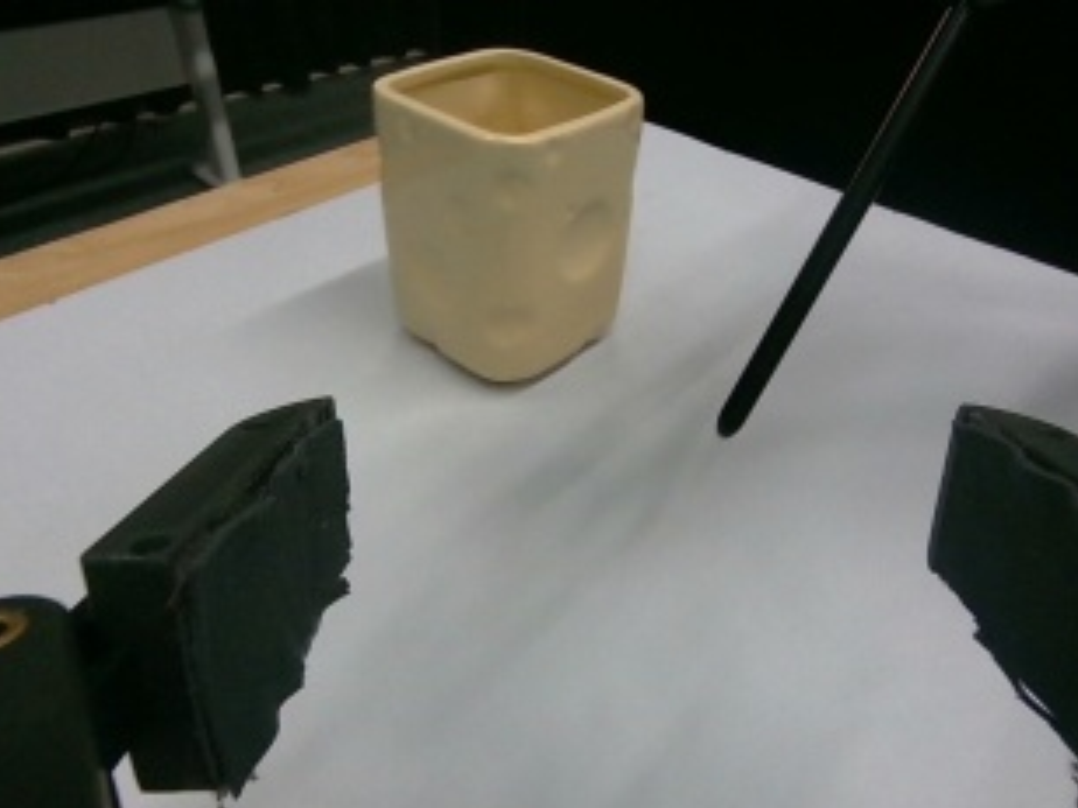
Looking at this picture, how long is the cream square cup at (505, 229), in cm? 14.1
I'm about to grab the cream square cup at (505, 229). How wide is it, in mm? 97
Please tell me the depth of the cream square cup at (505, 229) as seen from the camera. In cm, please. 27.1
